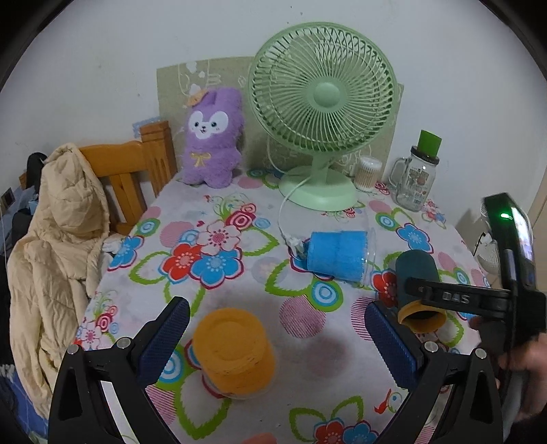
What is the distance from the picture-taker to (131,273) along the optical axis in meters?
0.259

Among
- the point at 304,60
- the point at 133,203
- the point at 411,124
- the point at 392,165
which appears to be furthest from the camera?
the point at 133,203

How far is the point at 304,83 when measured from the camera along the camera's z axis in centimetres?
21.8

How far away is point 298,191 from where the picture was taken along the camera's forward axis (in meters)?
0.407

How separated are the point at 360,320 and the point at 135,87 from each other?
68.9cm

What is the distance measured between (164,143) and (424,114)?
2.234ft

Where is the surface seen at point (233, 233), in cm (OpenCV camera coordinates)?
(-6.9, -0.8, 33.6)

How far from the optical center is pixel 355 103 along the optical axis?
0.746 ft

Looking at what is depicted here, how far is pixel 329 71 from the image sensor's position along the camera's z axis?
0.663 feet

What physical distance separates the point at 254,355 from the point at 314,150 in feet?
0.971

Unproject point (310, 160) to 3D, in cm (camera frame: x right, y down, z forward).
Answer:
(8.9, -20.0, 50.3)

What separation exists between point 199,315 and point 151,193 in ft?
1.645

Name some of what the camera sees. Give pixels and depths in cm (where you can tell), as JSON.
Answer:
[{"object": "orange cup", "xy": [235, 351], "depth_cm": 12.7}, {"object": "green desk fan", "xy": [321, 112], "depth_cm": 24.3}, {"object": "cotton-swab jar", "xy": [367, 172], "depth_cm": 44.1}, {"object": "beige jacket", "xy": [57, 246]}, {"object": "purple plush", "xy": [211, 136], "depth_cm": 37.6}, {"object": "green lid", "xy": [429, 144], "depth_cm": 32.8}]

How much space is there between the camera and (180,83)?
1.187 ft

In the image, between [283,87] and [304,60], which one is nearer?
[304,60]

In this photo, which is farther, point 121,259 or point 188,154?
point 188,154

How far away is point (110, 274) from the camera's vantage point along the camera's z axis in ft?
0.823

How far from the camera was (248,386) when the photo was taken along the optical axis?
0.462 feet
